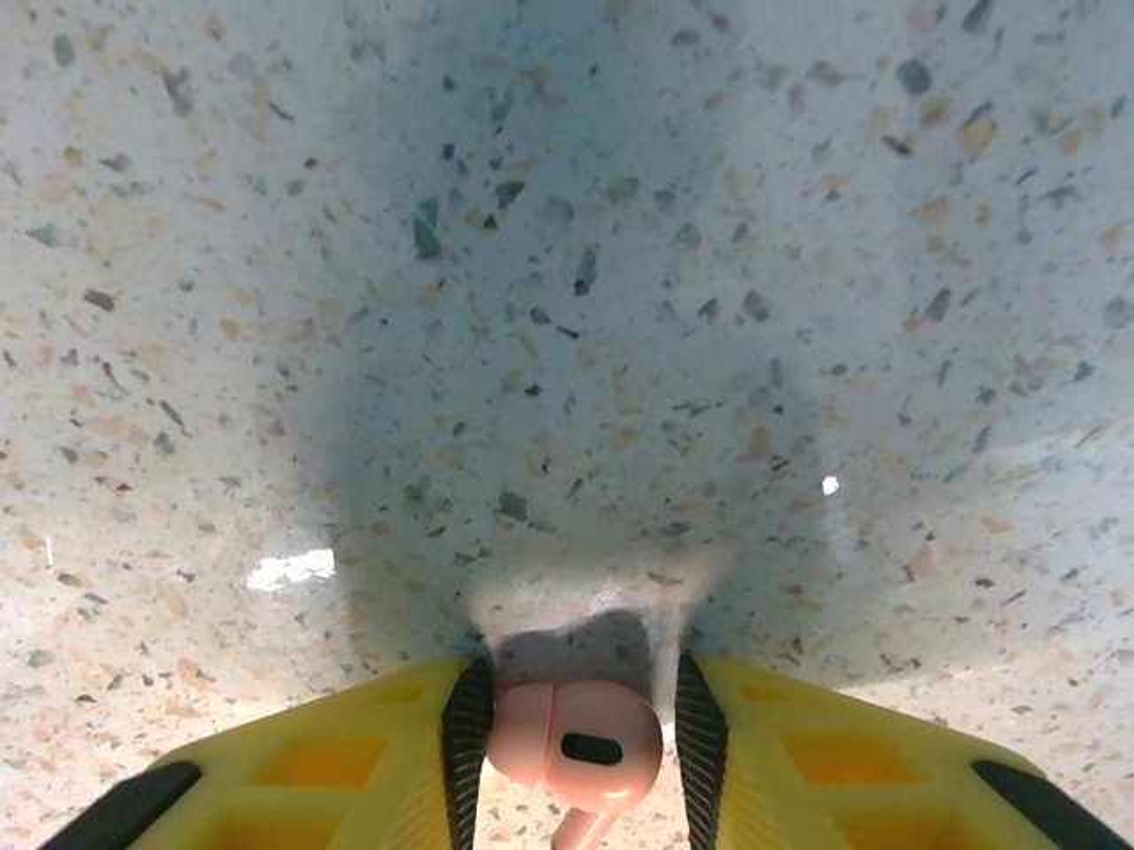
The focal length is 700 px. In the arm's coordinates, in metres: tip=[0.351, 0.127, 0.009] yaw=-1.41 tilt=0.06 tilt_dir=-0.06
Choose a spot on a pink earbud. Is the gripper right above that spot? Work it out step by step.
Pink earbud: at (571, 749)
Going straight down, the gripper lands at: (579, 689)
Error right in the picture: about -0.001 m
Error up in the picture: about -0.003 m
Picture right, in the arm's axes = (cos(yaw), sin(yaw)) = (cos(-1.41), sin(-1.41)) = (0.160, -0.987)
Picture up, in the arm's axes = (-sin(yaw), cos(yaw)) = (0.987, 0.160)
Move = error right * picture right + error up * picture up = -0.001 * (0.160, -0.987) + (-0.003) * (0.987, 0.160) = (-0.003, 0.001) m
Target = tip + move = (0.351, 0.127) + (-0.003, 0.001) = (0.348, 0.128) m
Distance to move = sqrt((-0.003)^2 + 0.001^2) = 0.003 m
Lined up (within 0.02 m)? 0.003 < 0.02, so yes
